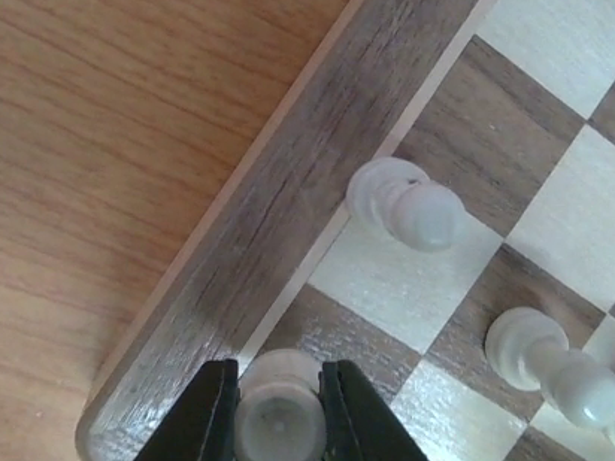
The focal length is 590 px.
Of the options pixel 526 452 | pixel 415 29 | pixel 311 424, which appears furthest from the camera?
pixel 526 452

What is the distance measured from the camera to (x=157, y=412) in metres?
0.12

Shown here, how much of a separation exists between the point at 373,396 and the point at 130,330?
69 millimetres

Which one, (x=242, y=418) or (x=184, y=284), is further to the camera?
(x=184, y=284)

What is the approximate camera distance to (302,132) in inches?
4.42

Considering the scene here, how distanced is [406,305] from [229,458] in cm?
5.5

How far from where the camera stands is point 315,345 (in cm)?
12.2

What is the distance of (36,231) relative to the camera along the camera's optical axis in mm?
131

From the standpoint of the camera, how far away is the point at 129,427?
4.66 inches

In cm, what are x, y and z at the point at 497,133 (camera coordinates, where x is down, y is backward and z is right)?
(-2.0, -11.9, 3.8)

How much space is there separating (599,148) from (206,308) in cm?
8.7

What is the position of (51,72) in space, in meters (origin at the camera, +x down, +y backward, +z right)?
(-0.035, -0.125, -0.057)

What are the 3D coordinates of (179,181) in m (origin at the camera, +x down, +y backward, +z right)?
(-0.012, -0.135, -0.030)

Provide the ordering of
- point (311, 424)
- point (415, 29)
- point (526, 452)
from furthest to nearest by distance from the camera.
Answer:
point (526, 452) > point (415, 29) > point (311, 424)

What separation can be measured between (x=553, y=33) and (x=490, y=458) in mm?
92

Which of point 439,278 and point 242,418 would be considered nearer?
point 242,418

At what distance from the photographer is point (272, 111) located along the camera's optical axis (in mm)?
135

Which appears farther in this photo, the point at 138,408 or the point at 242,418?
the point at 138,408

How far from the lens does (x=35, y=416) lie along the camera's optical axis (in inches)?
5.50

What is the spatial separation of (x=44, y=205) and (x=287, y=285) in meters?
0.06

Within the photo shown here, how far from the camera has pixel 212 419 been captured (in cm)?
7.3

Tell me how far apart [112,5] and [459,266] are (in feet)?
0.31

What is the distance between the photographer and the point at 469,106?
0.12 meters
